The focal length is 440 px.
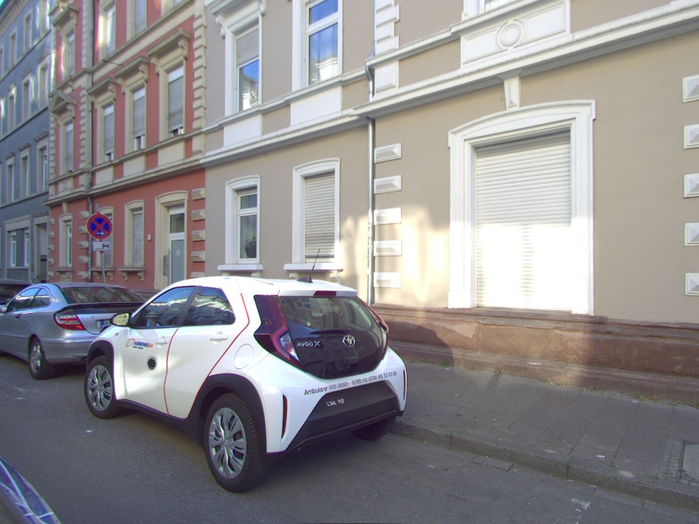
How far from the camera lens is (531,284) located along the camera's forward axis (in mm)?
6170

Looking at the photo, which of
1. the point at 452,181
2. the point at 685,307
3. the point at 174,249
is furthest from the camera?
the point at 174,249

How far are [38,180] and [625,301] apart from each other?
23076 millimetres

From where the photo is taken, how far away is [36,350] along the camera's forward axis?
6.41 m

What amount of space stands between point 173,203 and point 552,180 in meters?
10.2

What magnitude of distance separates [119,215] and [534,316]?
538 inches

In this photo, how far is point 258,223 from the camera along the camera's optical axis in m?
11.2

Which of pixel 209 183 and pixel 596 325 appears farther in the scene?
pixel 209 183

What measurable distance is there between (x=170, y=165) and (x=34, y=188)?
12442 mm

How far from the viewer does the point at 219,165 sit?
11.0 m

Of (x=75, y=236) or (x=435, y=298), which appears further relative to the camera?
(x=75, y=236)

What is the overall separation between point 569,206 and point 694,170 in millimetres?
1417

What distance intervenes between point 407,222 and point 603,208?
9.35ft

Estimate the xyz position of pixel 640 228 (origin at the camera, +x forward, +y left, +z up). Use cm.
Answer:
(508, -343, 38)

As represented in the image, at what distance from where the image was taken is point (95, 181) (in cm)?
1583

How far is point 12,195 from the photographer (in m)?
23.2

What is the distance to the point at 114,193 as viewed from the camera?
1485 cm

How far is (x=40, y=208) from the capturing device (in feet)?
64.3

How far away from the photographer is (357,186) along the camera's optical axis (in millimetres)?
8122

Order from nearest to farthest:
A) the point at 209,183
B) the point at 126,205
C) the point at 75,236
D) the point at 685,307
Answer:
1. the point at 685,307
2. the point at 209,183
3. the point at 126,205
4. the point at 75,236

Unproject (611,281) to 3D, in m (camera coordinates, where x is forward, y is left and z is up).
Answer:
(5.31, -3.22, -0.23)

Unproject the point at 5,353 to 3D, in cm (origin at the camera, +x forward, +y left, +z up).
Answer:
(737, 575, -149)

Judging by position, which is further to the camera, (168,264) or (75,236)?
(75,236)
